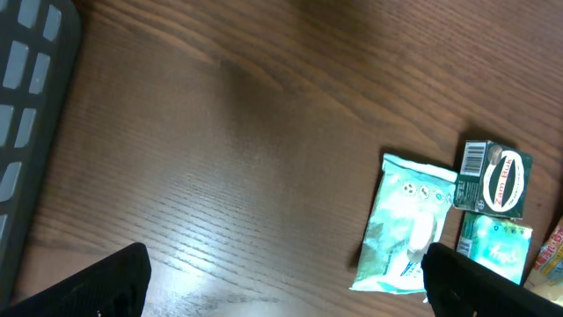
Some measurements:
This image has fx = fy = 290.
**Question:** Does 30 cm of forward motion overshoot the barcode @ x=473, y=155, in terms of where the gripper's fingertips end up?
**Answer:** Yes.

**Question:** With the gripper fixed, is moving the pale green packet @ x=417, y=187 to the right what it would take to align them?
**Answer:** No.

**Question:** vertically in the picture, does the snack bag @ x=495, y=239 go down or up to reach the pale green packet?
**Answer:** Up.

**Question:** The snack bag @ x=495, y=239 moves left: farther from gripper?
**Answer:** No.

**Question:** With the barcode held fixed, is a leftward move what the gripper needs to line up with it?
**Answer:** No.

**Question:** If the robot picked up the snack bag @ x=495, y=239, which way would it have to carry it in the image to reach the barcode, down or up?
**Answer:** Up.

